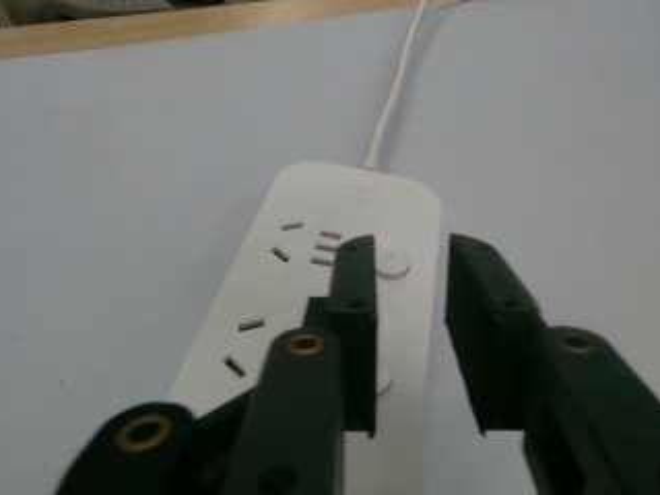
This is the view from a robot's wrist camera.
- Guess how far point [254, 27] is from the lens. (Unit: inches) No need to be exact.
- Its depth is about 14 in.
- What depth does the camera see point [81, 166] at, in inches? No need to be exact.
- 9 in from the camera.
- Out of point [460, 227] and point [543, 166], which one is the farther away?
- Point [543, 166] is more distant.
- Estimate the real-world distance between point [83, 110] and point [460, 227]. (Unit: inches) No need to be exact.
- The distance is about 8 in.
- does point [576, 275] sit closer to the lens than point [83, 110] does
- Yes.
